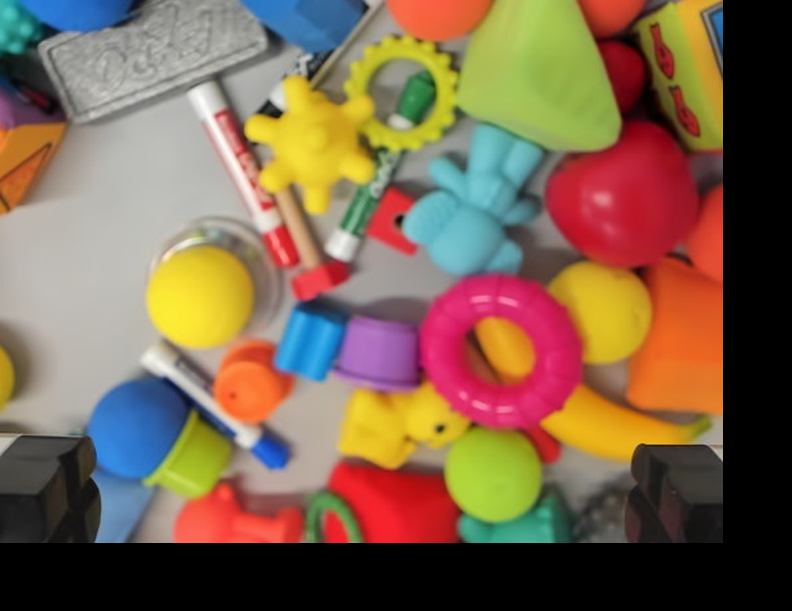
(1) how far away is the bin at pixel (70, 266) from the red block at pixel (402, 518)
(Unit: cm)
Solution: about 27.4 centimetres
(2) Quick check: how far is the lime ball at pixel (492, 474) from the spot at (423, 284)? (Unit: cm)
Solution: about 12.6 centimetres
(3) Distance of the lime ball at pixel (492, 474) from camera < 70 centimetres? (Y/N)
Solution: Y
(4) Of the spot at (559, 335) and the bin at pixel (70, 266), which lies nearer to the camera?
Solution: the spot at (559, 335)
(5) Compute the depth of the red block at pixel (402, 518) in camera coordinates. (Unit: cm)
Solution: about 42.7 centimetres
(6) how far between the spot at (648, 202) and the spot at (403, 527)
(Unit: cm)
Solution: about 24.6 centimetres
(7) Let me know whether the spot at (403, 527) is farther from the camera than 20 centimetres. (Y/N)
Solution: Y
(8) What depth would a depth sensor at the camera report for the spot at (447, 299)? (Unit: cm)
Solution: about 39.2 centimetres
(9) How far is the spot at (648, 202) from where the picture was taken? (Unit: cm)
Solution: about 36.1 centimetres
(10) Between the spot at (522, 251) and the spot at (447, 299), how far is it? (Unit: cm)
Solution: about 7.1 centimetres
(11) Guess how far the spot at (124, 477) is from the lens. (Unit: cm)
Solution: about 44.9 centimetres
